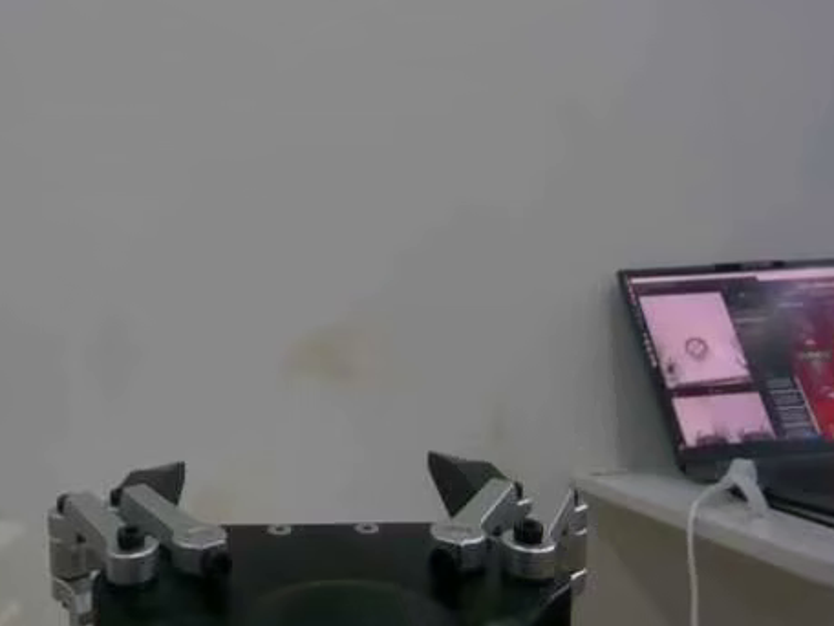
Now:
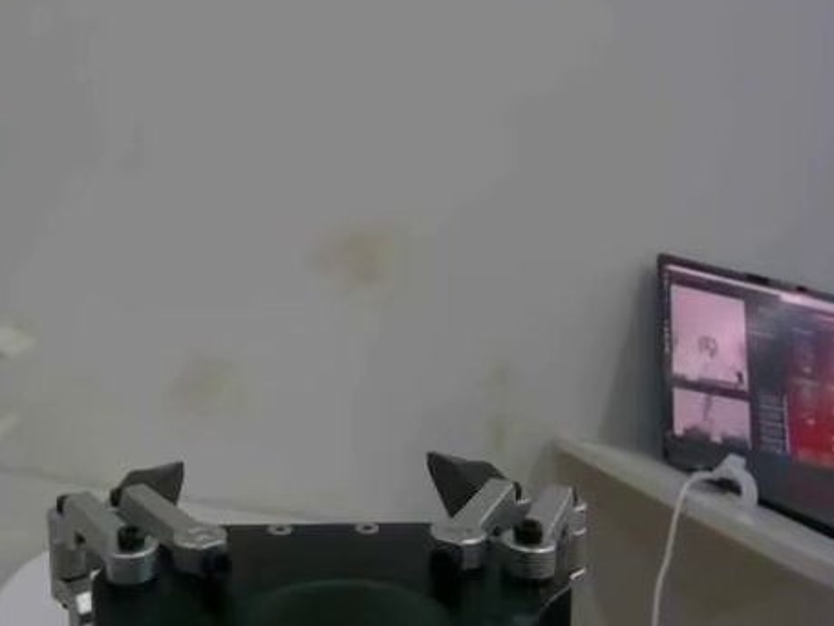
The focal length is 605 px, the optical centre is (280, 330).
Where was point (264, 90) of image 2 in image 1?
[198, 232]
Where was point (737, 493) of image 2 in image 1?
[747, 502]
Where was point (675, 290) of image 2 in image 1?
[645, 301]
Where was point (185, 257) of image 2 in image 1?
[166, 399]
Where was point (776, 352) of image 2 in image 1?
[771, 333]
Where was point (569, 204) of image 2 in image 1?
[513, 250]
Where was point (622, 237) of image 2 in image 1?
[576, 265]
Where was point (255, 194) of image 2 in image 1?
[214, 325]
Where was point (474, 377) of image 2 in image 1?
[472, 439]
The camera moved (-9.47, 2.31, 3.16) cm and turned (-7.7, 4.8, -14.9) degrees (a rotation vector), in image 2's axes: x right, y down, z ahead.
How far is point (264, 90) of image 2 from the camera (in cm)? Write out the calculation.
Same point in image 1: (198, 232)
Lens distortion: small
Corrected for the turn = (198, 232) rotated by (7.7, -4.8, 14.9) degrees = (183, 119)
Parallax in x = 183 - 264 = -81 px
Pixels from centre = 183 - 280 = -97 px
Depth = (focal length · move right - pixels from centre · move ahead) / parallax = (605 · (-9.47) - (-97) · 3.16) / (-81) = (-5729.35 - (-306.52)) / (-81) = -5422.83 / (-81) = 66.9 cm
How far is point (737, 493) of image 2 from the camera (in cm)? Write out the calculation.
Same point in image 1: (747, 502)
Lens distortion: small
Corrected for the turn = (747, 502) rotated by (7.7, -4.8, 14.9) degrees = (612, 507)
Parallax in x = 612 - 737 = -125 px
Pixels from centre = 612 - 280 = 332 px
Depth = (focal length · move right - pixels from centre · move ahead) / parallax = (605 · (-9.47) - 332 · 3.16) / (-125) = (-5729.35 - 1049.12) / (-125) = -6778.47 / (-125) = 54.2 cm
